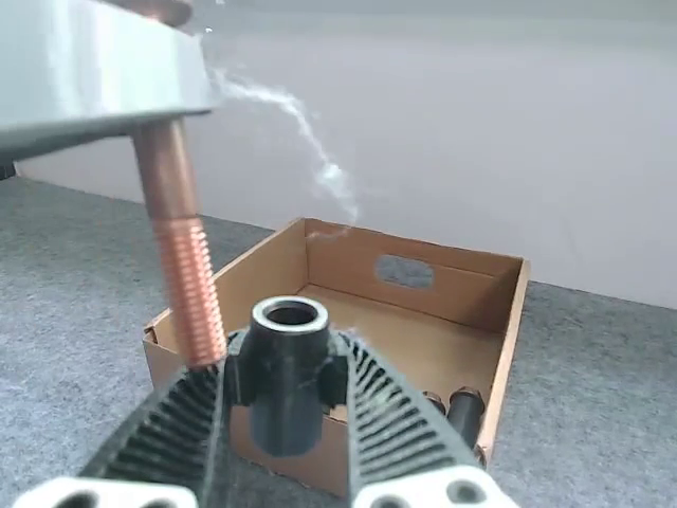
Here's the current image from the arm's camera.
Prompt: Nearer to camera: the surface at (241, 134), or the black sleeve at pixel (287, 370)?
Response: black sleeve at pixel (287, 370)

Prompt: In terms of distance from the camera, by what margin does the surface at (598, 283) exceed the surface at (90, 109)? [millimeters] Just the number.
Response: 344

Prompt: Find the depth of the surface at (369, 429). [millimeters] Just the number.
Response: 90

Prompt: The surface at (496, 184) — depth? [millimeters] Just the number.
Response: 417

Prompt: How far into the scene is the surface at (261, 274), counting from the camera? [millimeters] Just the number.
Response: 349

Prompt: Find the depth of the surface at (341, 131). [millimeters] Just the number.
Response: 458

